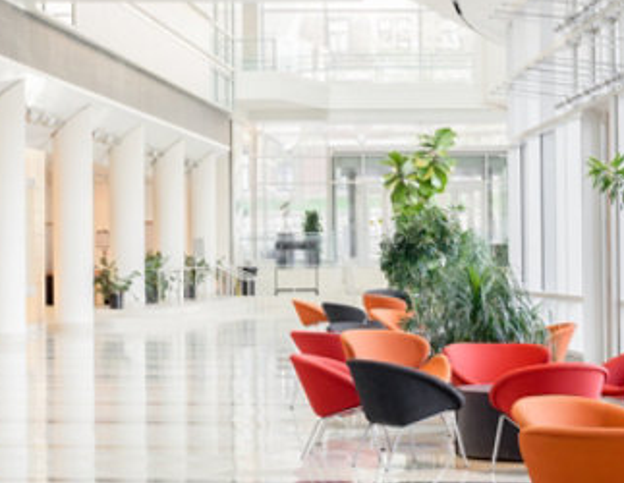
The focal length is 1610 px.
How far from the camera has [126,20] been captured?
28.2 meters

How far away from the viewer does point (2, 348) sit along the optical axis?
21.4 metres

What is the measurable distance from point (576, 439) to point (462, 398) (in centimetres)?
356

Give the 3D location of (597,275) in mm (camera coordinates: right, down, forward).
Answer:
(2762, 327, 15728)

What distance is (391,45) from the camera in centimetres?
4440

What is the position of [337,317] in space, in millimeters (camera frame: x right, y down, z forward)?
(291, 890, 18787)

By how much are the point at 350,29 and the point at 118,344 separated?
78.8ft

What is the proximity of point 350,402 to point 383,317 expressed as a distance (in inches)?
264

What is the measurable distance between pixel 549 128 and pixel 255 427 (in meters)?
7.58

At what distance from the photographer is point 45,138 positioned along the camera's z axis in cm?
2816

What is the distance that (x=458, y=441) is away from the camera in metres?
10.3

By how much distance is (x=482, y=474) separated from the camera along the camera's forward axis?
31.0 feet

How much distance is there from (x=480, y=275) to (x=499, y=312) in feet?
1.26

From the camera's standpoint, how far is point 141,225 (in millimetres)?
32198

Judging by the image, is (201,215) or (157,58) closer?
(157,58)

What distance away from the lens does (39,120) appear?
25.5 meters

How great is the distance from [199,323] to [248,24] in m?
18.3

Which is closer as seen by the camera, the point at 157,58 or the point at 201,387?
the point at 201,387

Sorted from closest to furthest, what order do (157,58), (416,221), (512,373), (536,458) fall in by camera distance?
1. (536,458)
2. (512,373)
3. (416,221)
4. (157,58)

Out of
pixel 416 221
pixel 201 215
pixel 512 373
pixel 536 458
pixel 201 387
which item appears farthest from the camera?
pixel 201 215

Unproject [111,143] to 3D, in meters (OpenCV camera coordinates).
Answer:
(-3.95, -1.92, 31.38)

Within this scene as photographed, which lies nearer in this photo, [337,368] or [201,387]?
[337,368]

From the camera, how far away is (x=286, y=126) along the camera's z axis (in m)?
46.9
